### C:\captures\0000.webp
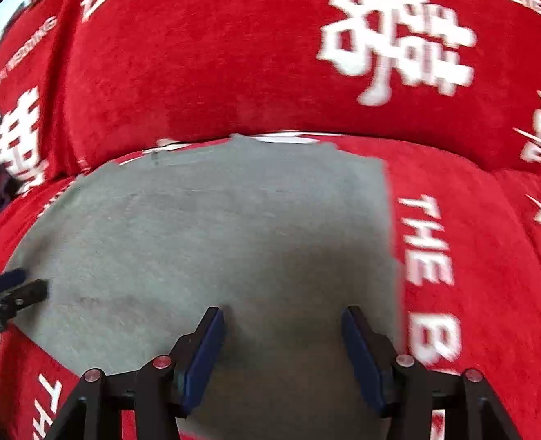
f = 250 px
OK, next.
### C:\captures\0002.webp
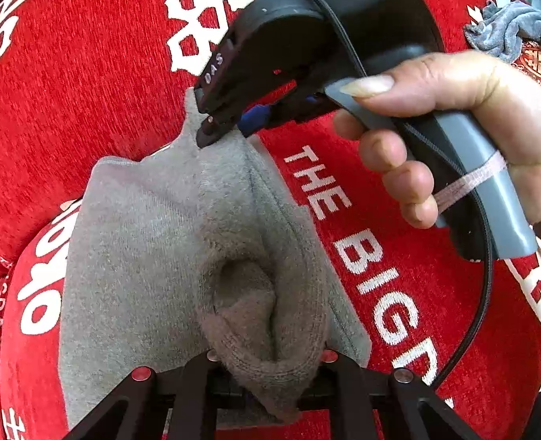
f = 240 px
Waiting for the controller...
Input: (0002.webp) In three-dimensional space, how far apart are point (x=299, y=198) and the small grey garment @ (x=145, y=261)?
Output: 13.6 centimeters.
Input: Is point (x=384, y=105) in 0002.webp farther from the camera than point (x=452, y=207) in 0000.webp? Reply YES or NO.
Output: NO.
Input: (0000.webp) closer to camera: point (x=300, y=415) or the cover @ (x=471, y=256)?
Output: Point (x=300, y=415).
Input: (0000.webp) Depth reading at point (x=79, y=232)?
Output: 21.6 centimeters.
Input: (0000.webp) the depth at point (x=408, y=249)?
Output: 16.4 centimeters.
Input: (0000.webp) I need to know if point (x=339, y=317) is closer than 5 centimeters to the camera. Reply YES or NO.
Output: NO.
